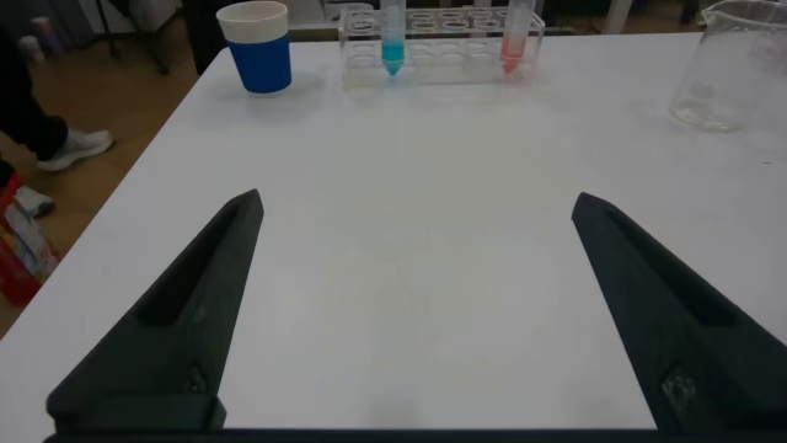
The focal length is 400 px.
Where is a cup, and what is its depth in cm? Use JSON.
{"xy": [252, 20], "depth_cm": 41.6}
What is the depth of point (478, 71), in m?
0.51
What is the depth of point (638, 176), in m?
0.36
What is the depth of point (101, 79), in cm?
225.8
